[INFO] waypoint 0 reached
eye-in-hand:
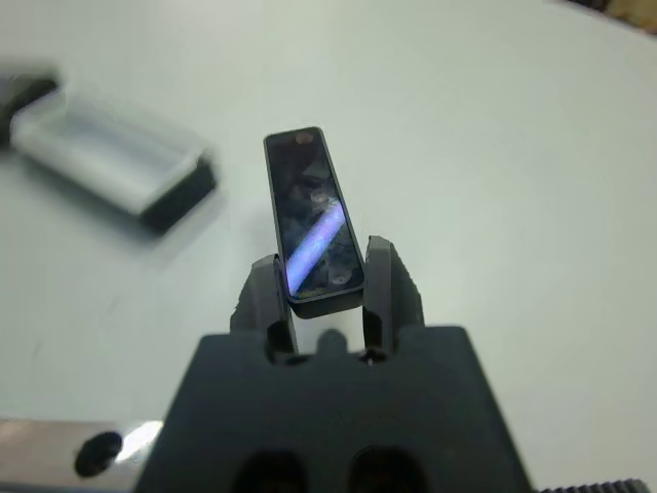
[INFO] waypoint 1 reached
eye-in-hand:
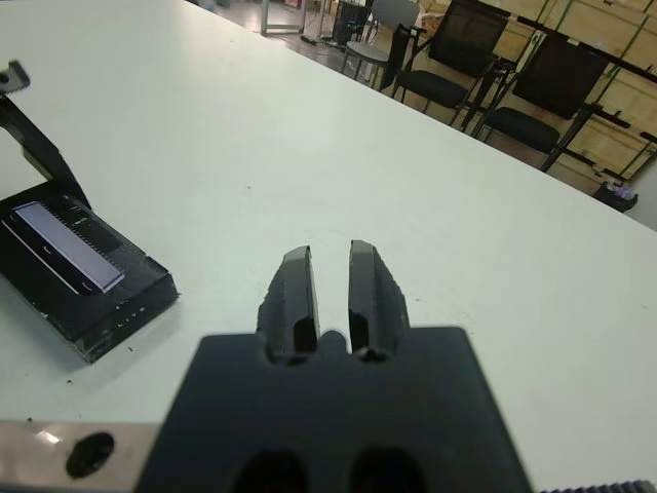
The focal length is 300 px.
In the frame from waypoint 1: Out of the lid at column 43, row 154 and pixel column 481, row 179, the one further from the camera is pixel column 481, row 179.
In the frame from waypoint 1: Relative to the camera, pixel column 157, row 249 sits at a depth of 0.21 m.
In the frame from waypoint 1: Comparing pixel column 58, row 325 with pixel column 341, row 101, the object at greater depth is pixel column 341, row 101.
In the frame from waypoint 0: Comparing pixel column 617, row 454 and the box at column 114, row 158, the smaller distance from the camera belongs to pixel column 617, row 454.
